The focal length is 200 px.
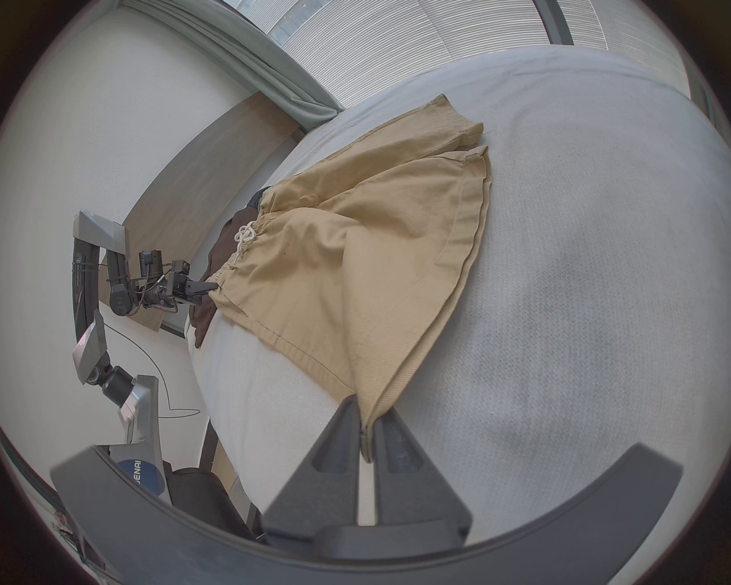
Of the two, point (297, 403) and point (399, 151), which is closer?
point (297, 403)

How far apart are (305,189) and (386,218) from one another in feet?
0.583

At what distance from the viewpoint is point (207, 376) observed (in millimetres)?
309

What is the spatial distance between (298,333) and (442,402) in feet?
0.450

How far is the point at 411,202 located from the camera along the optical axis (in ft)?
0.513

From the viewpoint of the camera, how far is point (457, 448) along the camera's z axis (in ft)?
0.239

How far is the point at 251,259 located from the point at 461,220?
0.311 metres

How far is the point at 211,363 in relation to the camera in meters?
0.317

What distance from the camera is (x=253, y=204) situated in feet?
1.765

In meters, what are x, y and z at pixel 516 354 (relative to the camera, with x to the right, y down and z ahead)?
(0.073, 0.029, 0.078)

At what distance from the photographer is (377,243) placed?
0.524 ft

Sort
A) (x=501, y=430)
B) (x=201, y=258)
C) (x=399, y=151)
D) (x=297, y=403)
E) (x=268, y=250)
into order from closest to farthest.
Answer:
(x=501, y=430) < (x=297, y=403) < (x=399, y=151) < (x=268, y=250) < (x=201, y=258)

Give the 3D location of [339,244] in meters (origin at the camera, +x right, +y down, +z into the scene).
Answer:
(-0.023, -0.046, 0.182)

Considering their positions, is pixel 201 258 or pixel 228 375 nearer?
pixel 228 375

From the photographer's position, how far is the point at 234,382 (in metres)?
0.227

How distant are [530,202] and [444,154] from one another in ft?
0.301

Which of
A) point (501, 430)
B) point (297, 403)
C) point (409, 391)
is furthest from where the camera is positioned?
point (297, 403)

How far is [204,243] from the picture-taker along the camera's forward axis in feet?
2.574

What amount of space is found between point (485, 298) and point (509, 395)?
0.052 metres

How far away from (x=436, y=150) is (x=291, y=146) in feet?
4.305

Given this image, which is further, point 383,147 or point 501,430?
point 383,147

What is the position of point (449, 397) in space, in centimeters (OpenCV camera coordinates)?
(4.3, 5.2, 8.7)

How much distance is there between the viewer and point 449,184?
144 mm
